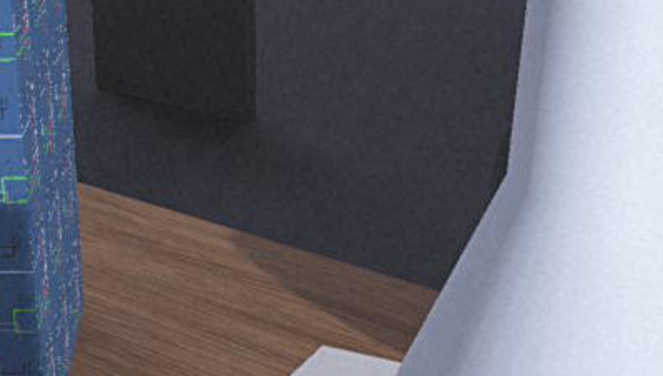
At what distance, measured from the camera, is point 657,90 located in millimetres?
223

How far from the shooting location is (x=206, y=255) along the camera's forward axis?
32.76 inches

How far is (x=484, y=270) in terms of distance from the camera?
0.784 feet

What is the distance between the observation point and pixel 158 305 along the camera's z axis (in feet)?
2.477

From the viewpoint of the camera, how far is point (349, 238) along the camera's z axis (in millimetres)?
2811

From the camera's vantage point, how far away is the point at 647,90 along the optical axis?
0.222m
